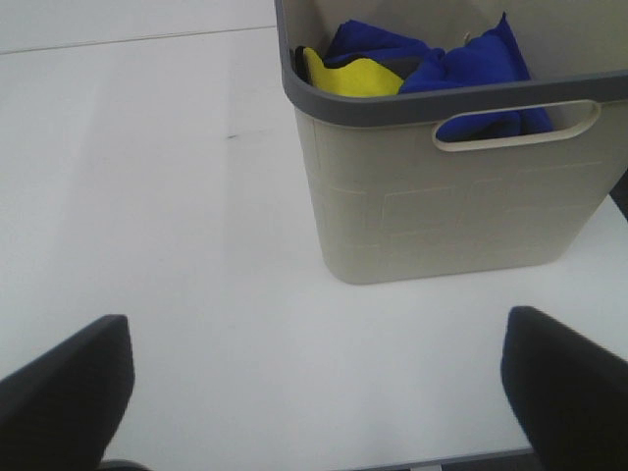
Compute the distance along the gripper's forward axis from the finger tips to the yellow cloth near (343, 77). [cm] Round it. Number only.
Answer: 43
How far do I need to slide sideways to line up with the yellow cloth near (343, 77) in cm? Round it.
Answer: right 4
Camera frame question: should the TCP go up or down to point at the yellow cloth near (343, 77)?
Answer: up
